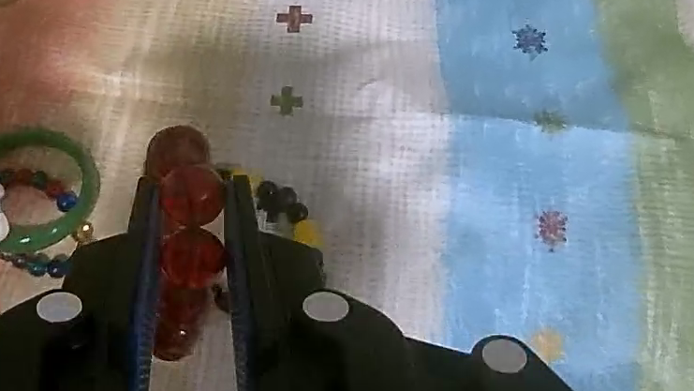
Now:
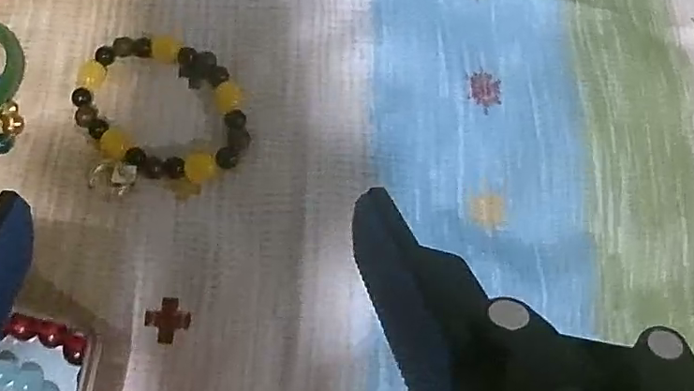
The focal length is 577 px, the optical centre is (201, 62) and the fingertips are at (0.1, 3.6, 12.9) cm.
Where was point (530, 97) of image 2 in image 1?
[594, 235]
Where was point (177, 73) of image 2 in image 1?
[256, 206]
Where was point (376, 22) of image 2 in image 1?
[454, 161]
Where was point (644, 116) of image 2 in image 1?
out of view
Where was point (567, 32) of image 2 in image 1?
[632, 166]
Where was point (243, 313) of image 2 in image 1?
out of view
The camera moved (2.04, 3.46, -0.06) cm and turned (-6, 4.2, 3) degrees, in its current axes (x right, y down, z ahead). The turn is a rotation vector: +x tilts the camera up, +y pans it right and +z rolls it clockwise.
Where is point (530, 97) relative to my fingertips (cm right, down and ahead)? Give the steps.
In image 1: (594, 235)
Lens distortion: too large to triangulate
Depth ≈ 25.6 cm
Right of the camera ≈ 16.5 cm
Down from the camera ≈ 1.8 cm
Offset = (right, down, depth) − fingertips = (16.5, 1.8, 25.6) − (0.1, 3.6, 12.9) = (16.4, -1.8, 12.7) cm
Between the fingers? no
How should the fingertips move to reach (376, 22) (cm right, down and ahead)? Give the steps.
In image 1: (454, 161)
Lens distortion: too large to triangulate
Depth ≈ 27.6 cm
Right of the camera ≈ 8.7 cm
Down from the camera ≈ -2.0 cm
Offset = (right, down, depth) − fingertips = (8.7, -2.0, 27.6) − (0.1, 3.6, 12.9) = (8.6, -5.6, 14.7) cm
Between the fingers? no
